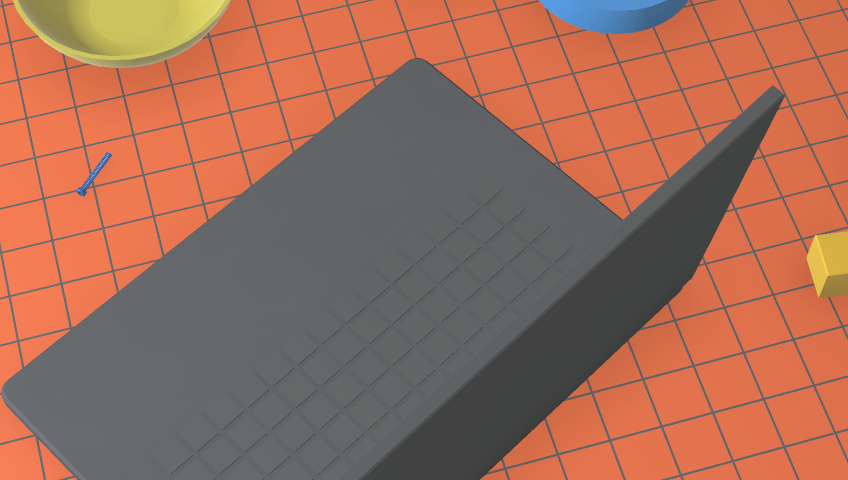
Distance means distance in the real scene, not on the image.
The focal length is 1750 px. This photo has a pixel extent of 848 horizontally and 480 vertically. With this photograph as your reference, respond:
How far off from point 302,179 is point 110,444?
0.201 metres

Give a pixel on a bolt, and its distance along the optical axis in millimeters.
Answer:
(93, 175), 1069 millimeters

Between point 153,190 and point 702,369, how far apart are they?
0.347 metres

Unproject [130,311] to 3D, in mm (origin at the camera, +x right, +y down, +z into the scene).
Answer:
(-170, 41, 1012)

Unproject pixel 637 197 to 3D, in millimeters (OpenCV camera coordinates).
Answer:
(130, -26, 1067)

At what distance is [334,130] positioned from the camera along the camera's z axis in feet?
3.534

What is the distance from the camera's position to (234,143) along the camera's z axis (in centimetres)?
108.7

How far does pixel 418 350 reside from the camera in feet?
3.280

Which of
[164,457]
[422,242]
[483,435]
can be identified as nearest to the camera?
[483,435]

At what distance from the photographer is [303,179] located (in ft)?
3.474

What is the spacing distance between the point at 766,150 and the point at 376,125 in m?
0.242

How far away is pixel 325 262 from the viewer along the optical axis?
3.377 feet

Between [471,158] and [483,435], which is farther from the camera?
[471,158]

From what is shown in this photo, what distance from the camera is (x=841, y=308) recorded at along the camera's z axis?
1.028m

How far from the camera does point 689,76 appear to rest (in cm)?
111.4

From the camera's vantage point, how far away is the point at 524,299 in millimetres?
1016

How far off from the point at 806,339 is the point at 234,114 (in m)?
0.376

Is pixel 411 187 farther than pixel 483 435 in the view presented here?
Yes
